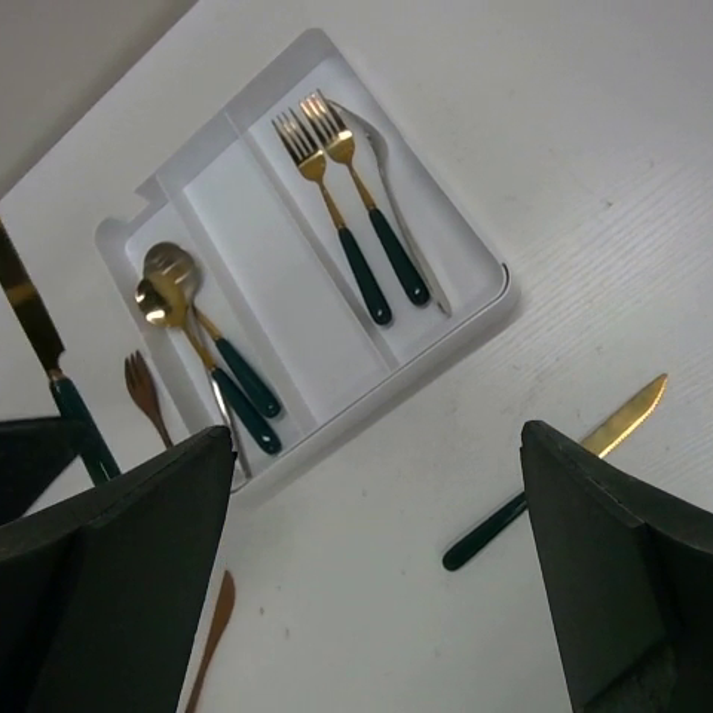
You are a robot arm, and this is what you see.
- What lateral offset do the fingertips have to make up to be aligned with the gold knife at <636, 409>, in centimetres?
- Roughly 16.2 centimetres to the right.
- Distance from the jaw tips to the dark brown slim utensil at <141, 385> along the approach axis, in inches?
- 9.0 inches ahead.
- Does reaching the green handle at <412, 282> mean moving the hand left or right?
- Hmm, right.
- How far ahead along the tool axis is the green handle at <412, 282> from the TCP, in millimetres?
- Something like 234 millimetres.
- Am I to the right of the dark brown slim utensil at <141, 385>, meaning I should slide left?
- Yes
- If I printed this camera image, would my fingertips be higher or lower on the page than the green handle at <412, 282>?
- The fingertips are lower in the camera image.
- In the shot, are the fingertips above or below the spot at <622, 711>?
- In the shot, the fingertips are above the spot at <622, 711>.
